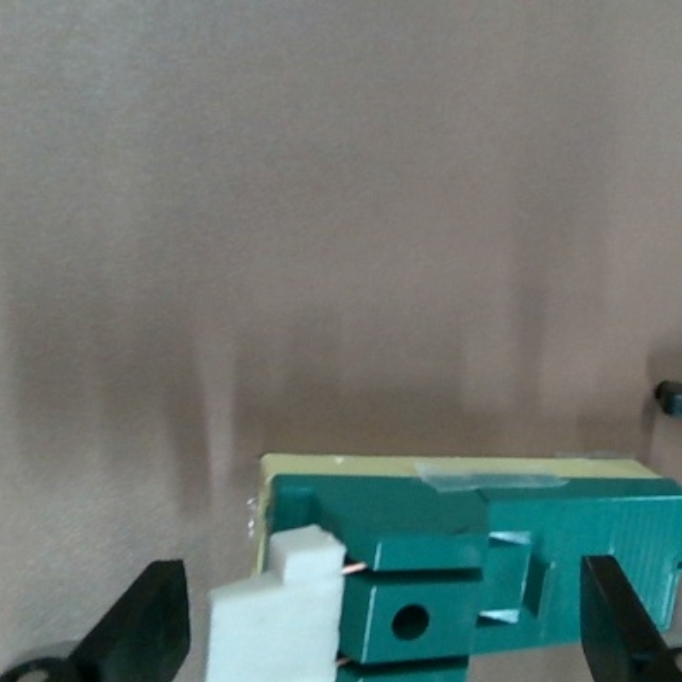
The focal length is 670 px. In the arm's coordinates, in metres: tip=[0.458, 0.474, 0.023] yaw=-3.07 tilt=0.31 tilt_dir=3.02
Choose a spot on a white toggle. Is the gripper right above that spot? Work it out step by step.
White toggle: pixel (275, 643)
Going straight down, the gripper lands at: (384, 568)
Offset right in the picture ≈ -0.028 m
Offset up in the picture ≈ 0.000 m
Picture right, in the arm's axes = (cos(yaw), sin(yaw)) = (cos(-3.07), sin(-3.07)) = (-0.997, -0.072)
Picture up, in the arm's axes = (-sin(yaw), cos(yaw)) = (0.072, -0.997)
Move = offset right * picture right + offset up * picture up = -0.028 * (-0.997, -0.072) + 0.000 * (0.072, -0.997) = (0.028, 0.002) m
New position = tip + move = (0.458, 0.474) + (0.028, 0.002) = (0.486, 0.476) m
Distance to move = sqrt(0.028^2 + 0.002^2) = 0.028 m
Lined up (within 0.02 m)? 0.028 >= 0.02, so no
